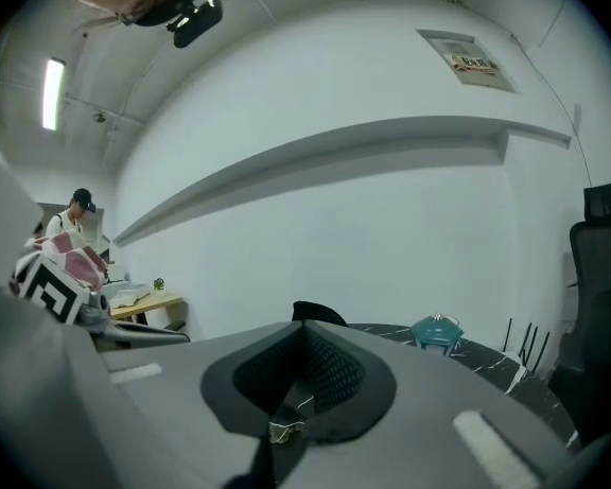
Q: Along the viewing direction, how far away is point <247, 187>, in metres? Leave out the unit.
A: 0.853
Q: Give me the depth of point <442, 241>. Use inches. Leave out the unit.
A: 21.2
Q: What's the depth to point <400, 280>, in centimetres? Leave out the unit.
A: 60.4
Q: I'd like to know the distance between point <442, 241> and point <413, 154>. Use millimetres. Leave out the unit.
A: 390
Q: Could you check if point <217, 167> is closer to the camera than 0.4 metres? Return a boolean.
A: false
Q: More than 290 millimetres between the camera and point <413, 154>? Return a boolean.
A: true
